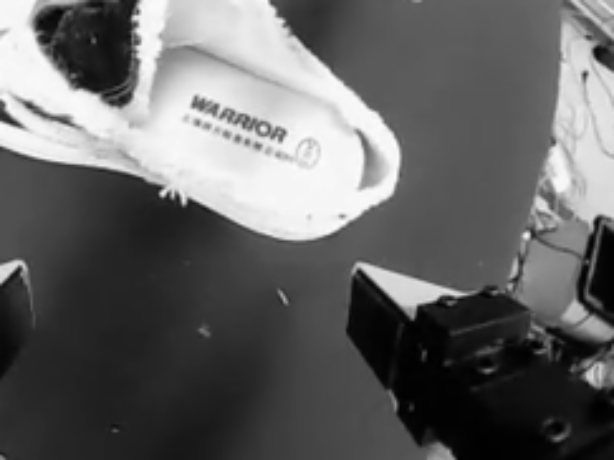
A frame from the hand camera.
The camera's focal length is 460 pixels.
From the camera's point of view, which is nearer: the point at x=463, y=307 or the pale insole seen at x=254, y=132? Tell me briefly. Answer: That's the point at x=463, y=307.
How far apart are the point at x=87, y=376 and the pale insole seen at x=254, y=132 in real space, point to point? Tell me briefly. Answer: It's about 6.1 inches.
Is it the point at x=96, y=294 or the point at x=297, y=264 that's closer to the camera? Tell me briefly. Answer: It's the point at x=96, y=294.
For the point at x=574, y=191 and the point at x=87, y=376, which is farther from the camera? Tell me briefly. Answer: the point at x=574, y=191
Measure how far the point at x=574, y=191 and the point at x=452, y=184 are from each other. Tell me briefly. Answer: About 53.5 inches apart.
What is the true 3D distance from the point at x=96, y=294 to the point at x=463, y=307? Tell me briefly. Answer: 7.5 inches or so.
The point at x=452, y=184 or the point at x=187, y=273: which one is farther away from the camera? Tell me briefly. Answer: It would be the point at x=452, y=184.
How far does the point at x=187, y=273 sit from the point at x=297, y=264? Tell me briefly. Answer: It comes to 2.3 inches.
